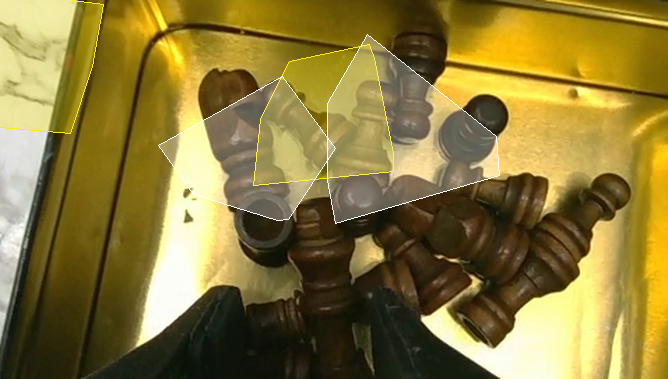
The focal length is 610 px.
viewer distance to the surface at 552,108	0.18 meters.
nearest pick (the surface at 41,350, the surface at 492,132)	The surface at 41,350.
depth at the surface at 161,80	0.18 meters.
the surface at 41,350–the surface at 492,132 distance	0.12 meters.
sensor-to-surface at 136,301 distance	0.17 meters.
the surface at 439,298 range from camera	0.15 meters.
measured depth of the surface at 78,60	0.13 meters.
